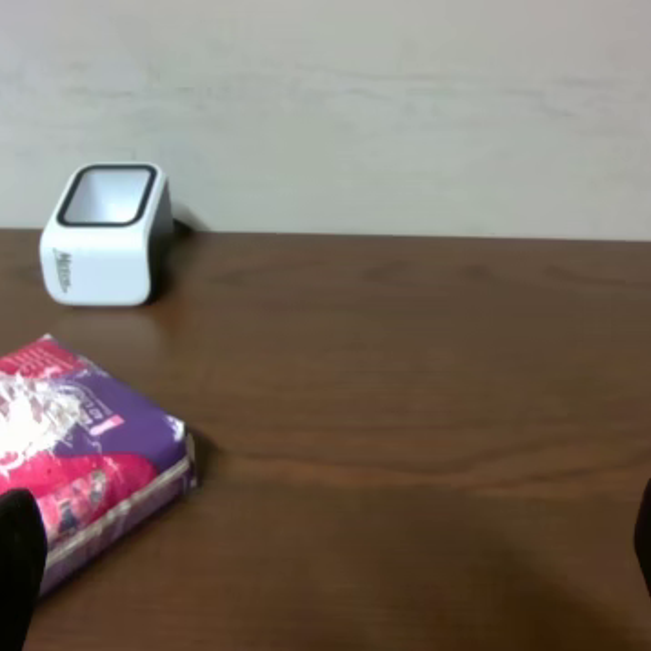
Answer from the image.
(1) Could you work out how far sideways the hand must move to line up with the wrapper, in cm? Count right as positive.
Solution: -13.4
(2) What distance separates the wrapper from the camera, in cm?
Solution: 26.7
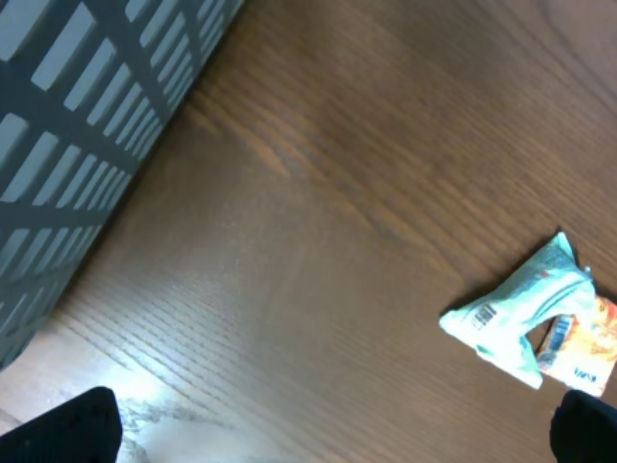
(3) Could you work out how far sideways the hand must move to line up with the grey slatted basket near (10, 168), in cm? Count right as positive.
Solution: -10.1
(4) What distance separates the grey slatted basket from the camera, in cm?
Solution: 14.2
